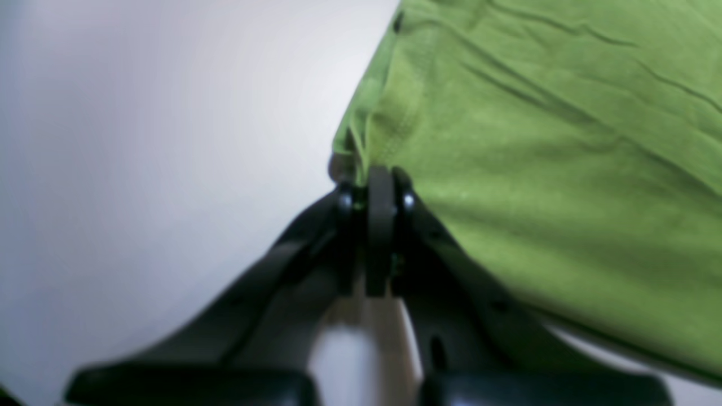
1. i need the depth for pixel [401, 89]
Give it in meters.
It's roughly 0.149 meters from the lens.
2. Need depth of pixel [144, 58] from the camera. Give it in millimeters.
I'd say 157 millimeters.
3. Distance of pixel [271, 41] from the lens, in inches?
That's 6.4 inches.
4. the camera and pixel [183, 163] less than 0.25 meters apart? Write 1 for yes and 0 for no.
1
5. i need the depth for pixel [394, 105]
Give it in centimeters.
Roughly 14.5 centimeters.
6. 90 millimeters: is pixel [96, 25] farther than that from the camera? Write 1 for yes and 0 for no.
1
